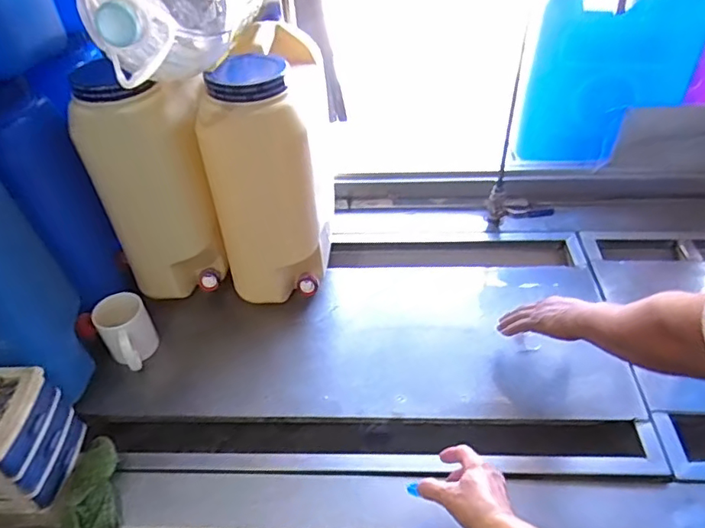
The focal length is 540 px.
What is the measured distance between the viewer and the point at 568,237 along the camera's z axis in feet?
3.78

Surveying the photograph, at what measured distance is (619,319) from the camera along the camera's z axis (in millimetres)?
617

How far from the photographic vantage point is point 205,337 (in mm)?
1025

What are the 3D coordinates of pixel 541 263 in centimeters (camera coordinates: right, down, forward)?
(40.3, -0.1, 115.6)

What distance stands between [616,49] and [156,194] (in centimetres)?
95.6

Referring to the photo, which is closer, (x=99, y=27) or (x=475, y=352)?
(x=99, y=27)

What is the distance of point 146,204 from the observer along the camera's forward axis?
0.91m

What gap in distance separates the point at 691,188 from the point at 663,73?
0.27 meters

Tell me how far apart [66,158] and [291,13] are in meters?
0.47

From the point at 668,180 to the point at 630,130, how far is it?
0.15 metres

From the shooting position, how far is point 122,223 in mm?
922

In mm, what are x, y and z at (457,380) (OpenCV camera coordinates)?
(172, 190, 888)

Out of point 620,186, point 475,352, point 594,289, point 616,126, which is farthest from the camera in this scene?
point 620,186

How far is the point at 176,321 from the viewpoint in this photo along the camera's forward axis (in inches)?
40.36

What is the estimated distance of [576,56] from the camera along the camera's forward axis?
114.1 cm

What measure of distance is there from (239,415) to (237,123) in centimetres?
45.7

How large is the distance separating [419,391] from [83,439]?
534 mm

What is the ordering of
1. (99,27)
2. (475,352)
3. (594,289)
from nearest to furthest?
(99,27) < (475,352) < (594,289)

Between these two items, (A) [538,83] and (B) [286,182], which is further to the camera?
(A) [538,83]

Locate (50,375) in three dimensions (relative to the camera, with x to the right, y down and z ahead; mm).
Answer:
(-437, 162, 788)

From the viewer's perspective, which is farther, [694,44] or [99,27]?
[694,44]

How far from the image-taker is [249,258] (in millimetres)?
928

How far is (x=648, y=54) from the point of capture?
1.12 meters
